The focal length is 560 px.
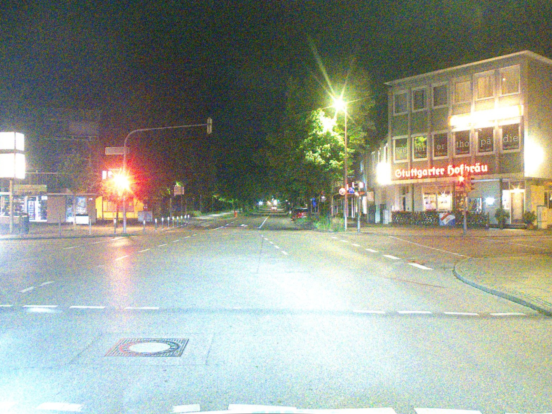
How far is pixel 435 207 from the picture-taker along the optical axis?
40754 mm

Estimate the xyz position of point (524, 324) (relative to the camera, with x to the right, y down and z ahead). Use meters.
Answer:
(3.39, 1.52, 7.65)

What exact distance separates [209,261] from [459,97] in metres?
27.2

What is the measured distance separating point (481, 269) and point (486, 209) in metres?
26.3

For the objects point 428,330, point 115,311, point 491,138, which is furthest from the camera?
point 491,138

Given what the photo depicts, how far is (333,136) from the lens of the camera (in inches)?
1529

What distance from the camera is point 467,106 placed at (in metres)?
36.5

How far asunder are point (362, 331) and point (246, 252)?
12.4 metres

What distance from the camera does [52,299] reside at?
907 cm

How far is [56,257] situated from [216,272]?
6.77 metres

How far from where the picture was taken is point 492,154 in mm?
35275

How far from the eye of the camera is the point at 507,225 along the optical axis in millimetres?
36760

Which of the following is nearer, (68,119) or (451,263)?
(451,263)

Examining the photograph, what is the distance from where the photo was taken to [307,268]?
14.2 meters

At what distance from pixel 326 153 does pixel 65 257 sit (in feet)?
80.2

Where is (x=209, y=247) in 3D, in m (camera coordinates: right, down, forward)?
(-2.57, 1.50, 21.49)

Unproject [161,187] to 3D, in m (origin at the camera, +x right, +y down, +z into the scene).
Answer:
(-11.84, -1.94, 57.53)

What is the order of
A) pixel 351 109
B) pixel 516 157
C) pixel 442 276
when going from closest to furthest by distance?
pixel 442 276, pixel 516 157, pixel 351 109

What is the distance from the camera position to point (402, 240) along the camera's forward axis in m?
27.1

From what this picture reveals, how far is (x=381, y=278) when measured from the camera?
12269 millimetres

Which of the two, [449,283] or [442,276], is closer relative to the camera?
[449,283]

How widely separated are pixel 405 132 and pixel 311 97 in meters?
7.60
